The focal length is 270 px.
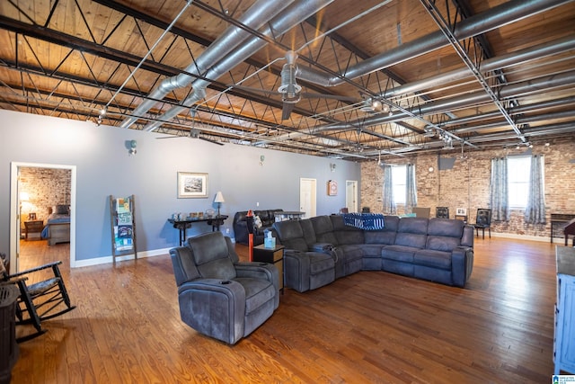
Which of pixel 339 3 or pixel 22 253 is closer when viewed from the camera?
pixel 339 3

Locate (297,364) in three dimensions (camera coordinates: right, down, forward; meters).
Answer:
(0.09, 1.51, 2.32)

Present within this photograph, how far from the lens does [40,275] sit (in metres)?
4.82

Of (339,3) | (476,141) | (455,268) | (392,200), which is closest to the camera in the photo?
(339,3)

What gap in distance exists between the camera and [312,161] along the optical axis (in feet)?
34.4

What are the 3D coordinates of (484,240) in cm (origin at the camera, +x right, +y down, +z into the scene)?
(634, 156, 854)

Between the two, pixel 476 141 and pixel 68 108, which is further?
pixel 476 141

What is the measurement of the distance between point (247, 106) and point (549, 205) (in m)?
9.76

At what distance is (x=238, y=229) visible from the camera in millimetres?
7750

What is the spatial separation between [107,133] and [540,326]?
305 inches

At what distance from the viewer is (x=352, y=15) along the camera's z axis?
117 inches

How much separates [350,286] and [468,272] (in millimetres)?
1964

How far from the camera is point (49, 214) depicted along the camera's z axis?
359 inches

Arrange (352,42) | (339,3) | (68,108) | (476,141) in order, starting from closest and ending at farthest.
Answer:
(339,3), (352,42), (68,108), (476,141)

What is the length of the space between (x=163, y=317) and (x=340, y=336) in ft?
6.78

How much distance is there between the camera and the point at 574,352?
2051 millimetres

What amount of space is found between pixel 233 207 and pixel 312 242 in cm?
371

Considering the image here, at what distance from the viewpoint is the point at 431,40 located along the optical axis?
2.84m

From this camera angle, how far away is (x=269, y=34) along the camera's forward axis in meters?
2.56

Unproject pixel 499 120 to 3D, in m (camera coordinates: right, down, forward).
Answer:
(5.63, -1.88, 7.03)

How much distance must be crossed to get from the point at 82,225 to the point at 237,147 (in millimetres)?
4242

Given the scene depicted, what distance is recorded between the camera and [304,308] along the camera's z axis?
3463mm

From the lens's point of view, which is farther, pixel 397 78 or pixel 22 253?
pixel 22 253
